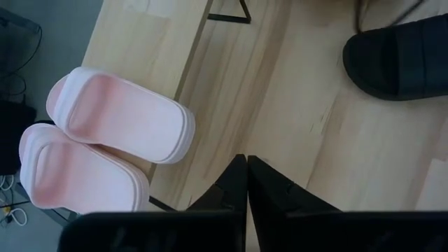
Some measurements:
The arm brings its fingertips to the black slide at (395, 55) by translating the gripper 8.5 inches to the right, 1.7 inches up and 8.6 inches forward.
Looking down the gripper's axis, the fingertips are behind the pink slide at (110, 114) by 7.1 inches.
The lateral move that lines the hand up with the pink slide at (110, 114) is 6.2 inches to the left.
